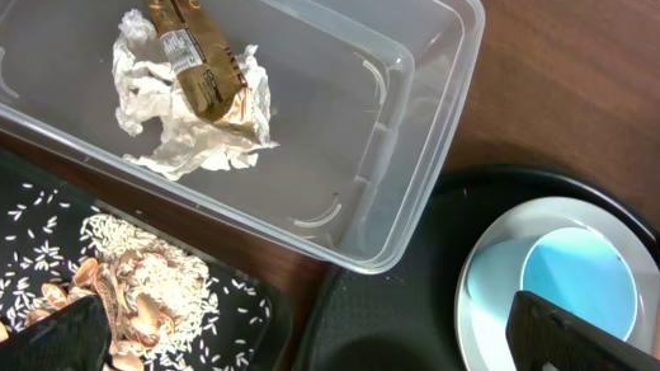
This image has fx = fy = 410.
In this photo, of the point at (198, 108) and the point at (293, 217), the one closer to the camera is the point at (198, 108).
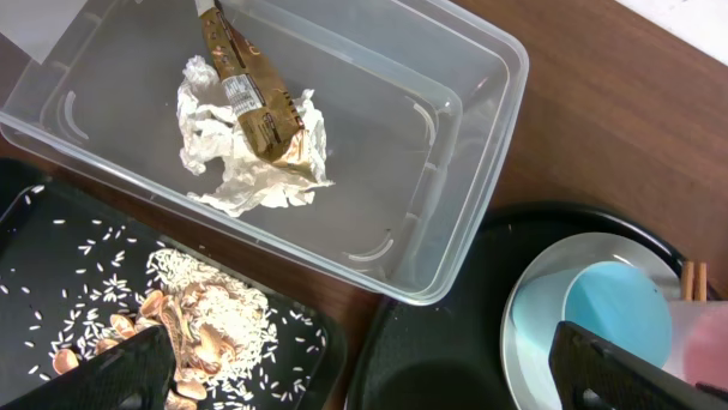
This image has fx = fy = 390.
In this photo, of the point at (545, 371) and the point at (78, 263), the one closer to the camera is the point at (78, 263).
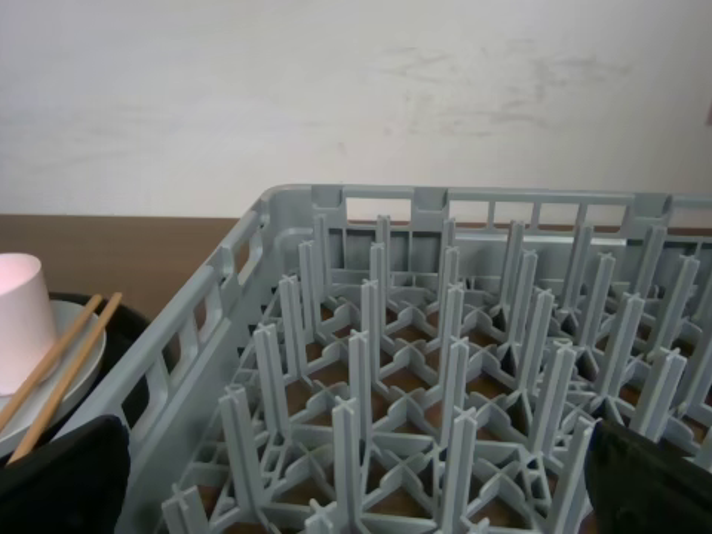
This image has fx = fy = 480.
In this photo, of the point at (691, 39) and the point at (61, 74), the one closer to the camera is the point at (691, 39).
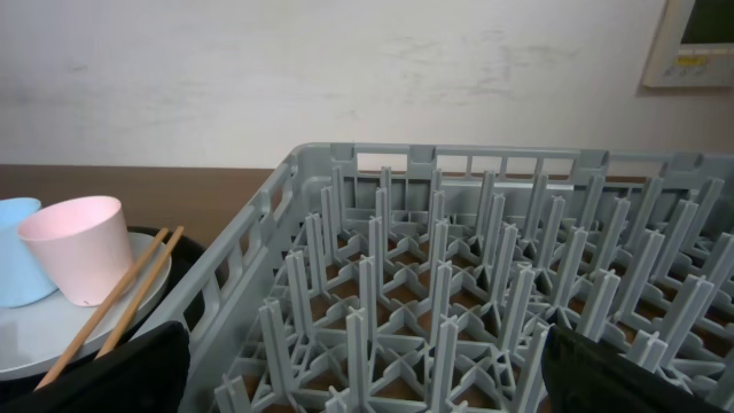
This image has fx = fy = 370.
In this photo, of the point at (148, 350) and the point at (52, 86), the one closer to the camera is the point at (148, 350).
